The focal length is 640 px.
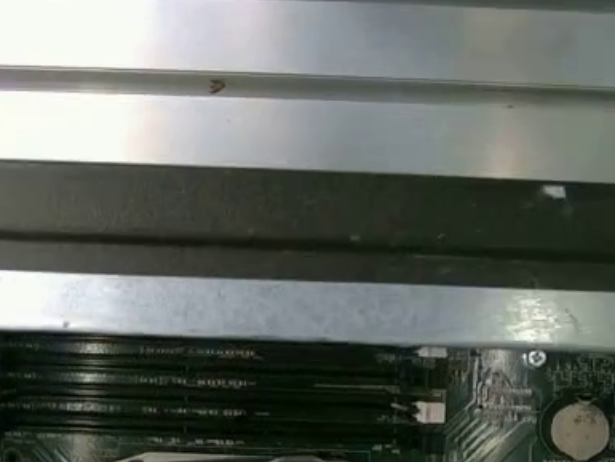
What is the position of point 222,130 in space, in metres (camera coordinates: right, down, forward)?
(-0.033, -0.039, 0.248)

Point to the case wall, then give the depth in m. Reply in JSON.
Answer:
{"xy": [242, 123], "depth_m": 0.249}

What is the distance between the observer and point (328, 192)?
7.0cm

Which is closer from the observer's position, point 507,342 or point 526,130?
point 507,342

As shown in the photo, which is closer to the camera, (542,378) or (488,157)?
(542,378)

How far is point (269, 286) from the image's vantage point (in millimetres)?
69

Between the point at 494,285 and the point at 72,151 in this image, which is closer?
the point at 494,285

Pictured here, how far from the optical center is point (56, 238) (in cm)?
6.8

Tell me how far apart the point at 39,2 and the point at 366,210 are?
227 mm

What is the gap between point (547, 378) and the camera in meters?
0.220

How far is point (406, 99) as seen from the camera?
25.5 cm

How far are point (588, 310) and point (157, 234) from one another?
4.8 cm

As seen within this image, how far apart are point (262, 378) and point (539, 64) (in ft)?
0.536

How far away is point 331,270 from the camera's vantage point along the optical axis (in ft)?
0.228

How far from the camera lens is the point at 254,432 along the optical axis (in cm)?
20.9

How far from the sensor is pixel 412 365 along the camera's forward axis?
208 mm

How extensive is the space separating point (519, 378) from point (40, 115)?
0.661ft

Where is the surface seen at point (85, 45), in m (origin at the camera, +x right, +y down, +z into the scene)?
(-0.086, -0.072, 0.248)
